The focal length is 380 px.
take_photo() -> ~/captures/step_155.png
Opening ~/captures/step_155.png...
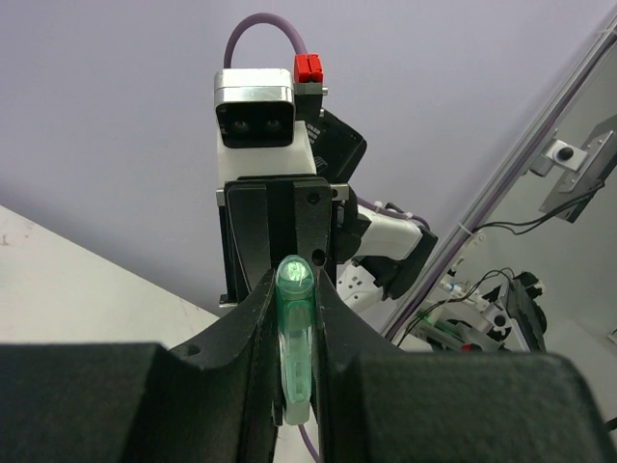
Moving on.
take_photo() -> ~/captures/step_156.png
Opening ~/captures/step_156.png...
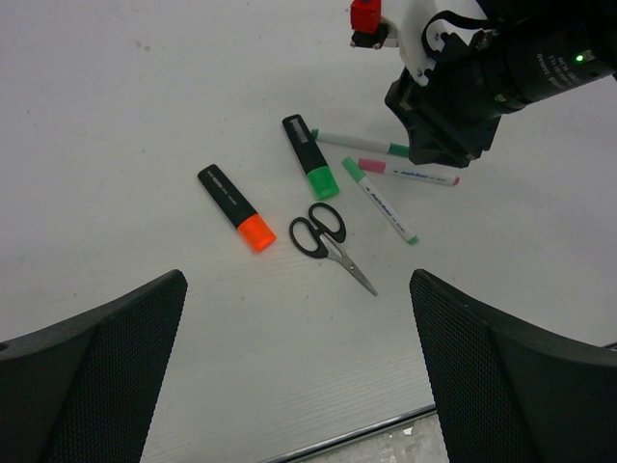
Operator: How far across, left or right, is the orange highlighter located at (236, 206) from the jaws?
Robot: Just about 69 millimetres left.
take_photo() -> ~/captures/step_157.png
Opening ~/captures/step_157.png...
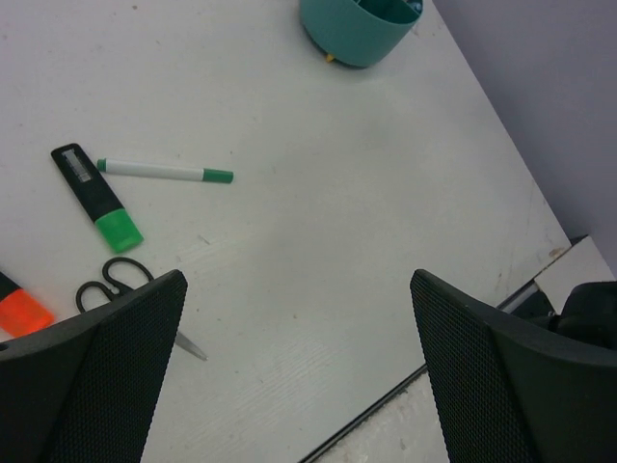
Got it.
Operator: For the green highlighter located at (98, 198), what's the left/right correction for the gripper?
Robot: Best guess: 172 millimetres left.
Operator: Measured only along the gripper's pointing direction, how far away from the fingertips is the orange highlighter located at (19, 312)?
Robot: Still 57 millimetres.
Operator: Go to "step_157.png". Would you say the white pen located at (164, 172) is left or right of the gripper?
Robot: Looks like left.
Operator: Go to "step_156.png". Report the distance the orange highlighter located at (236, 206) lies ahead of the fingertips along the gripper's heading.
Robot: 194 millimetres ahead.
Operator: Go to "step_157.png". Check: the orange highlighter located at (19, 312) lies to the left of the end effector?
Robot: yes
